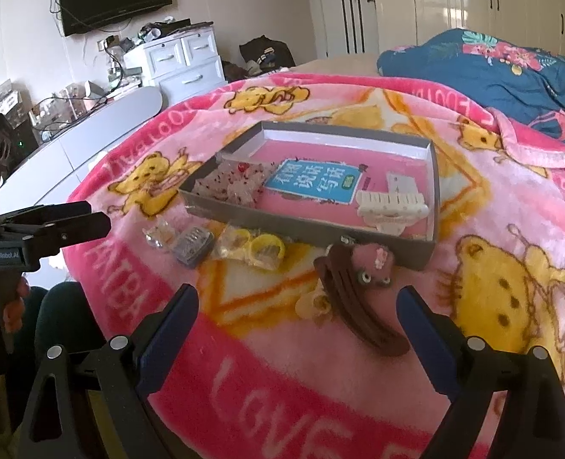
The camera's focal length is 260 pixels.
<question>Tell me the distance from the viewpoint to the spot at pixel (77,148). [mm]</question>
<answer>Roughly 880 millimetres.</answer>
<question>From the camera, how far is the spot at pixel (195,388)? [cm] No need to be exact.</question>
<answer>Maybe 18 centimetres.</answer>
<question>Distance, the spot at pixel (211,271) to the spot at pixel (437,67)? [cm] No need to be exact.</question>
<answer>Estimated: 67 centimetres.</answer>
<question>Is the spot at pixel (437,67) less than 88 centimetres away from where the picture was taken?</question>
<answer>yes</answer>
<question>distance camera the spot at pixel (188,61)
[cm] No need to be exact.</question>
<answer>The camera is 127 centimetres from the spot at pixel (188,61).</answer>
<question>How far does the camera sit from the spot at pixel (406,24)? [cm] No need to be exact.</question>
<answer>Depth: 171 centimetres.</answer>
